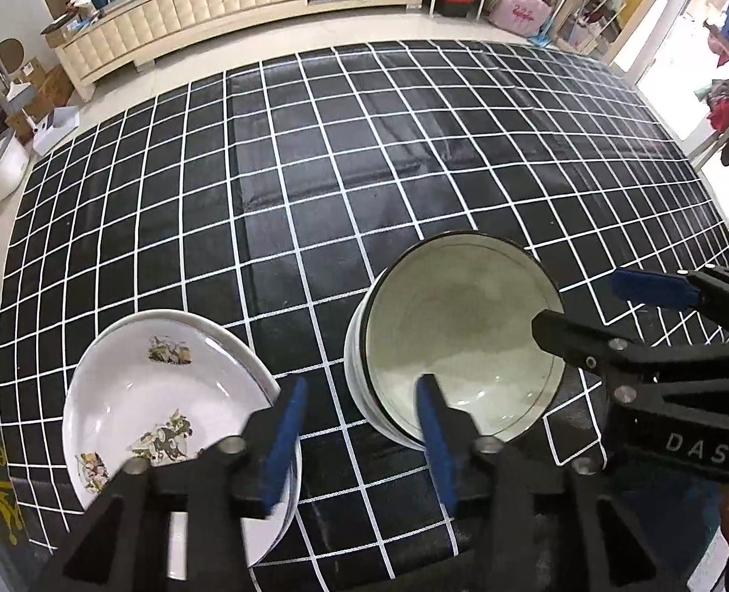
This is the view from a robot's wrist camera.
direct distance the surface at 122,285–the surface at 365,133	30 centimeters
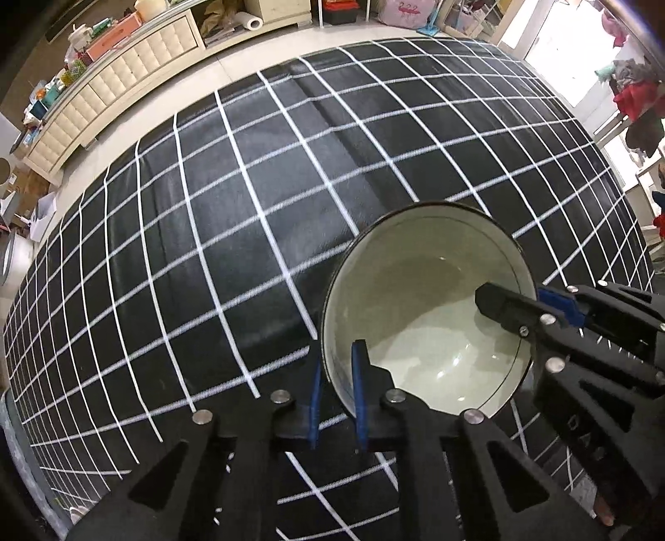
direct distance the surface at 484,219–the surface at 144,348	24 centimeters
